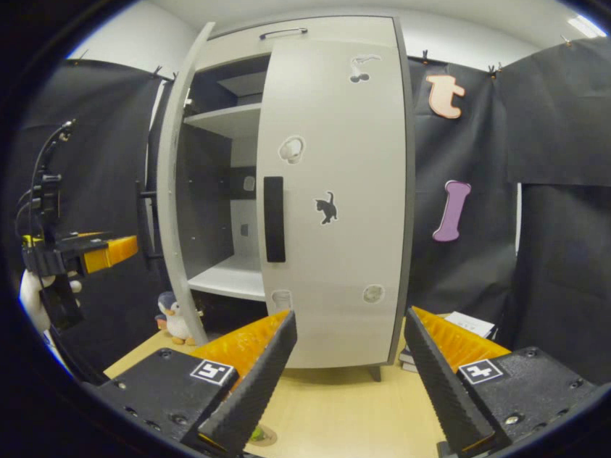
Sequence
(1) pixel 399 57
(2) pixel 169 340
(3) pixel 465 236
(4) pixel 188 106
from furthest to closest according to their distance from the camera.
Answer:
(3) pixel 465 236, (2) pixel 169 340, (4) pixel 188 106, (1) pixel 399 57

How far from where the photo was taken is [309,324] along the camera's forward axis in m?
0.42

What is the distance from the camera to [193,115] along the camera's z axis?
476 millimetres

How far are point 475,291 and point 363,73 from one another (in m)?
1.13

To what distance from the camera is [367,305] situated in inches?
16.13

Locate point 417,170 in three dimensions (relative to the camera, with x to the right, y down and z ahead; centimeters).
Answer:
(44.2, -26.7, 82.2)

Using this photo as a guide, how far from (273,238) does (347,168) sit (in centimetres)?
17.3

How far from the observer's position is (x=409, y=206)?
0.37 meters

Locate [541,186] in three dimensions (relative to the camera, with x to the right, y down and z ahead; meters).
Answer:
(0.898, -0.186, 0.531)

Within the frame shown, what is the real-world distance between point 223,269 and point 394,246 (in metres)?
0.47

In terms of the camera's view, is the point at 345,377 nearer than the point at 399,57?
No

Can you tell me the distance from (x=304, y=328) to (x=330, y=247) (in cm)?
20.1

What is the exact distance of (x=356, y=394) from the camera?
1.461 feet

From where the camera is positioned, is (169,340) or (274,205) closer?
(274,205)

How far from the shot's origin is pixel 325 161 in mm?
353

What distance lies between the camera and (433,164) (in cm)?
80.6

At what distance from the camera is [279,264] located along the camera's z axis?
0.40 metres

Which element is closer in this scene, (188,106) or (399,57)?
(399,57)

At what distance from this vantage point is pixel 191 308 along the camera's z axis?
494 millimetres

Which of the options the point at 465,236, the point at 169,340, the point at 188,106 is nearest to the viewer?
the point at 188,106

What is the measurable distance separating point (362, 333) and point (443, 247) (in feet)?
2.18

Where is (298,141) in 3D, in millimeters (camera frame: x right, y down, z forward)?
(-15, -157, 347)

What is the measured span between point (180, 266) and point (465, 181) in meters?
1.06
